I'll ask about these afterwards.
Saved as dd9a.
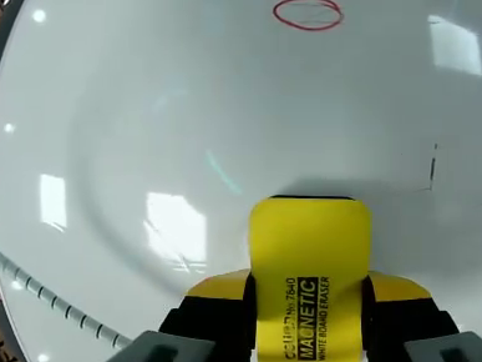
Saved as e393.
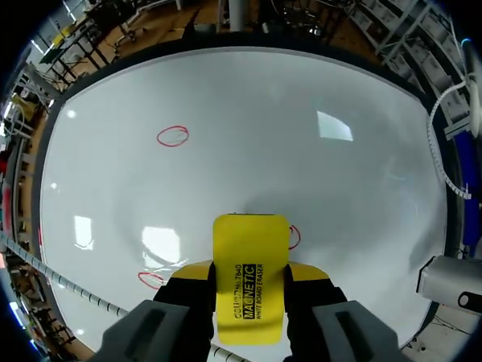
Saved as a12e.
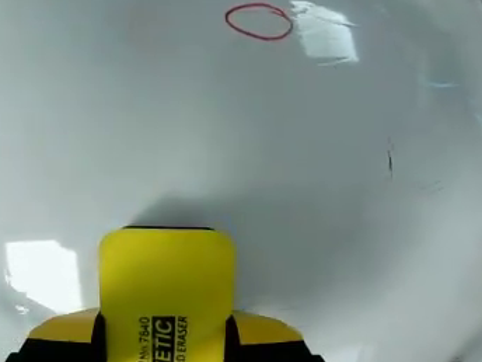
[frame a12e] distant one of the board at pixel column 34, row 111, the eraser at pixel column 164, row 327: The board.
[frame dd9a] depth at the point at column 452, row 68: 10.2 cm.
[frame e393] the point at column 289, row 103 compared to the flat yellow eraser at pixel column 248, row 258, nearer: The flat yellow eraser at pixel column 248, row 258.
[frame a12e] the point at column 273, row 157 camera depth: 14.5 cm.
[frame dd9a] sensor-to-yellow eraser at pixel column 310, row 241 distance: 9.5 cm.
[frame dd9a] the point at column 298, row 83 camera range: 12.3 cm.
